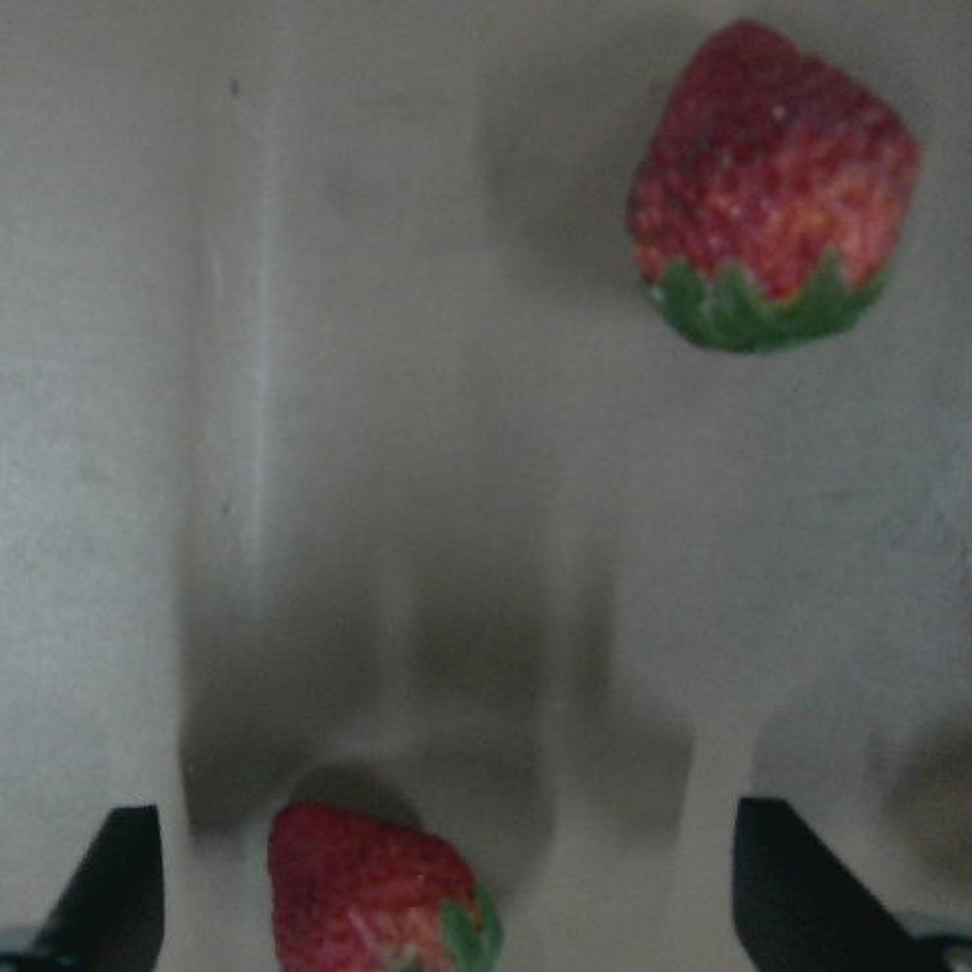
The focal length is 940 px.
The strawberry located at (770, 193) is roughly 3 centimeters across.
